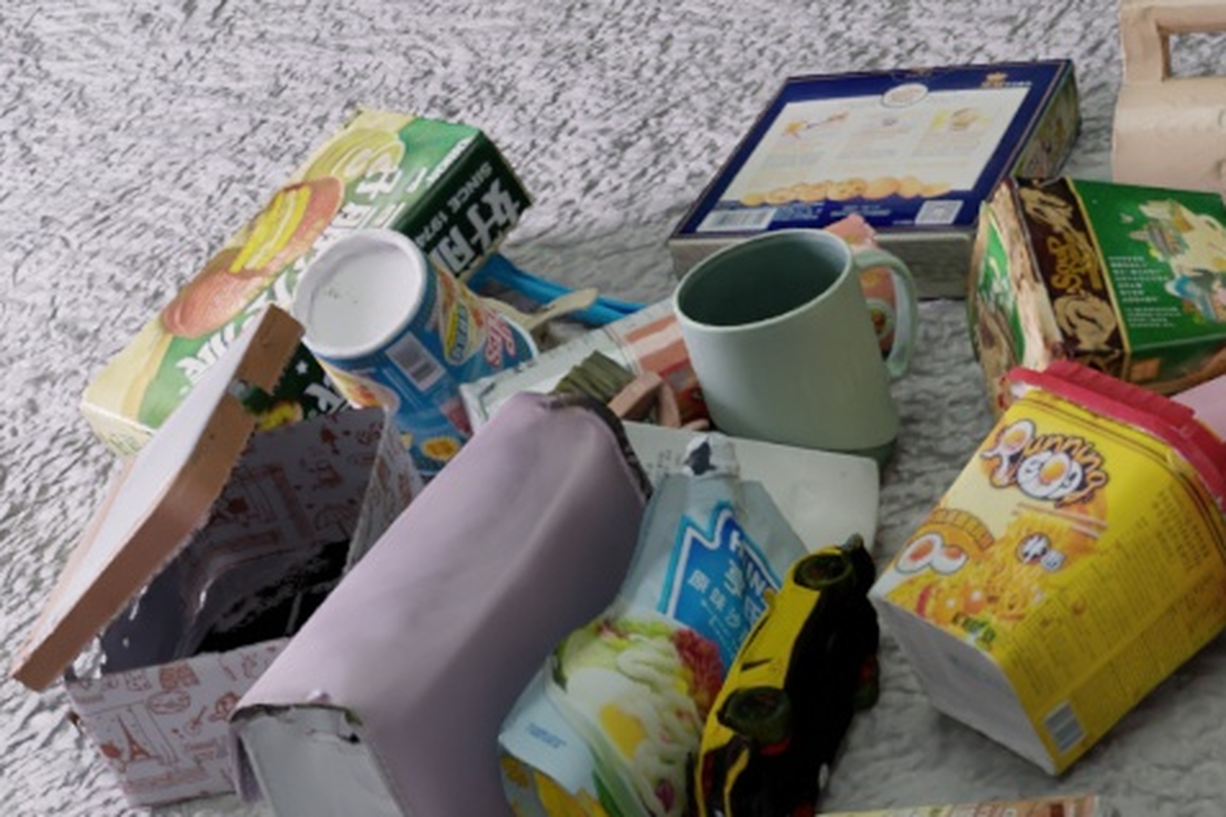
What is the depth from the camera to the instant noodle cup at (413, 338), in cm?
116.0
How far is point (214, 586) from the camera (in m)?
0.970
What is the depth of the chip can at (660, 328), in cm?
114.5
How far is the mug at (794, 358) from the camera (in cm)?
108.1
